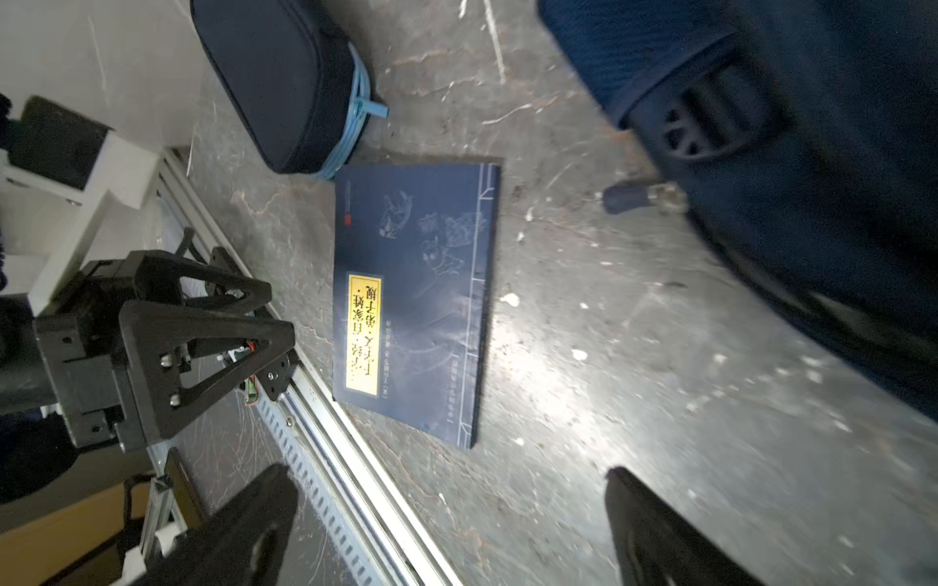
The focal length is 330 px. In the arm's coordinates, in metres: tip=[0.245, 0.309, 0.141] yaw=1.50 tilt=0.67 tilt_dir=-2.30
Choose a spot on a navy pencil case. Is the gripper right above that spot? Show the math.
Navy pencil case: at (284, 75)
Where the gripper would land: (567, 368)
Offset right in the image ≈ -0.207 m
Offset up in the image ≈ 0.196 m
Image right, in the arm's axes = (cos(yaw), sin(yaw)) = (cos(1.50), sin(1.50)) = (0.071, 0.997)
Image up, in the arm's axes = (-sin(yaw), cos(yaw)) = (-0.997, 0.071)
Move = offset right · image right + offset up · image up = -0.207 · (0.071, 0.997) + 0.196 · (-0.997, 0.071) = (-0.210, -0.192) m
Goal = tip + move = (0.245, 0.309) + (-0.210, -0.192) = (0.035, 0.117) m
Distance to move = √((-0.210)² + (-0.192)²) = 0.285 m
Lined up (within 0.02 m)? 0.285 ≥ 0.02, so no
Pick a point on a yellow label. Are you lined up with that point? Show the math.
Yellow label: at (365, 335)
Where the gripper would land: (567, 368)
Offset right in the image ≈ -0.153 m
Offset up in the image ≈ 0.007 m
Image right, in the arm's axes = (cos(yaw), sin(yaw)) = (cos(1.50), sin(1.50)) = (0.071, 0.997)
Image up, in the arm's axes = (-sin(yaw), cos(yaw)) = (-0.997, 0.071)
Move = offset right · image right + offset up · image up = -0.153 · (0.071, 0.997) + 0.007 · (-0.997, 0.071) = (-0.018, -0.152) m
Goal = tip + move = (0.245, 0.309) + (-0.018, -0.152) = (0.227, 0.157) m
Distance to move = √((-0.018)² + (-0.152)²) = 0.153 m
Lined up (within 0.02 m)? 0.153 ≥ 0.02, so no
